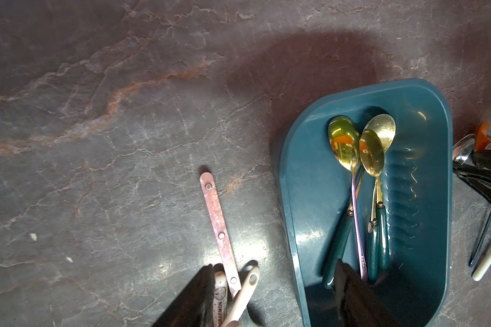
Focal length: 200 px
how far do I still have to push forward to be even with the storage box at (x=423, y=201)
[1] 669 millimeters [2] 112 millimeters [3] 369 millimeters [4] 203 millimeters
2
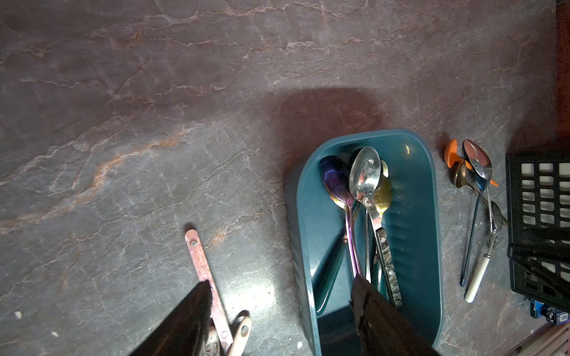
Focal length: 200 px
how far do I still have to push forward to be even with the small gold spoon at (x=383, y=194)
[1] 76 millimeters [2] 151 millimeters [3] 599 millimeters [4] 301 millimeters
2
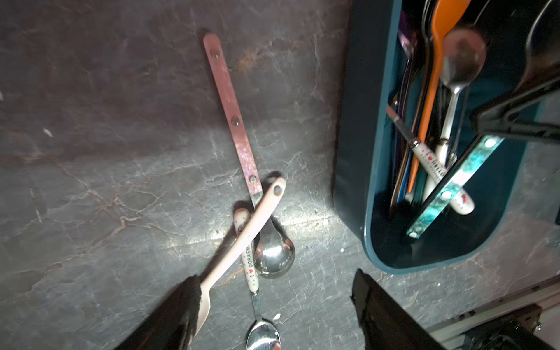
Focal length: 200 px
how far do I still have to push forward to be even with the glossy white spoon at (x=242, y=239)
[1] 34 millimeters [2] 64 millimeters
2
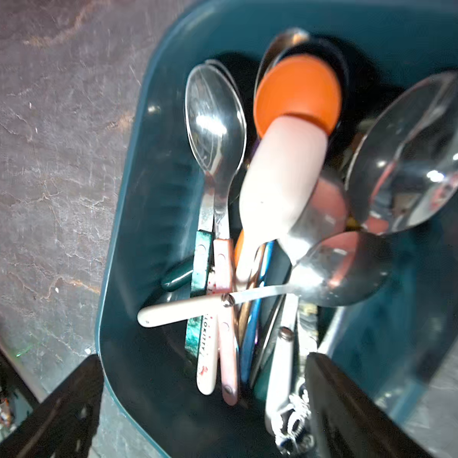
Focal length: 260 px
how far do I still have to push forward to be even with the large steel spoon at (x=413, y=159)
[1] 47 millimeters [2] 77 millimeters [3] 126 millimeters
1
